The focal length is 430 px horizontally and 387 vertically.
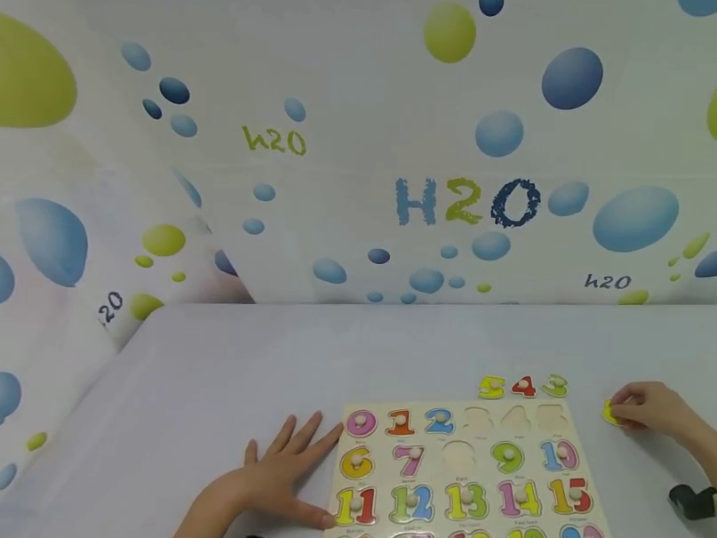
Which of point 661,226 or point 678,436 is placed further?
point 661,226

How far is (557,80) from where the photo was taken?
0.446 m

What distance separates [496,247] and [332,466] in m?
0.394

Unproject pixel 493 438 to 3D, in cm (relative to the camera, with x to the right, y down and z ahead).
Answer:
(16.5, 23.3, 49.8)

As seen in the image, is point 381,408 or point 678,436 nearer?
point 678,436

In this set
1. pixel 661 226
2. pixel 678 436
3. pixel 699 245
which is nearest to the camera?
pixel 678 436

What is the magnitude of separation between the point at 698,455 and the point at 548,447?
0.162 m

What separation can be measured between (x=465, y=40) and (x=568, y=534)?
1.884ft

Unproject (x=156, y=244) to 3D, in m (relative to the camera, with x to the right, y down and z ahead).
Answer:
(-0.292, -0.039, 0.720)

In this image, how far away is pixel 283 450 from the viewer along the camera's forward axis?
1.673ft

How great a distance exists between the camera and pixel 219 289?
2.587 feet

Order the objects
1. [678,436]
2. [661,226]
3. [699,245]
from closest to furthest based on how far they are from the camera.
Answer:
[678,436]
[661,226]
[699,245]

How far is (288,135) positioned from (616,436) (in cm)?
58.1

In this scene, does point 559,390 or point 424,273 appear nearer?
point 559,390

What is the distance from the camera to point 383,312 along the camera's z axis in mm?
731

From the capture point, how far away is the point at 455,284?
695 millimetres

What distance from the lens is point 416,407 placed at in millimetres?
549

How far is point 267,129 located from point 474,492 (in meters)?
0.532

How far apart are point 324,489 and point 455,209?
1.353 feet

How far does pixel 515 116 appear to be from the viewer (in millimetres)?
481

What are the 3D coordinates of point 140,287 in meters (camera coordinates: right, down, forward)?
(-0.326, 0.033, 0.747)

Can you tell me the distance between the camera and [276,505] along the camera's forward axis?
433 millimetres

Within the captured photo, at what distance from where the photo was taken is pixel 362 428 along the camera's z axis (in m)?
0.532
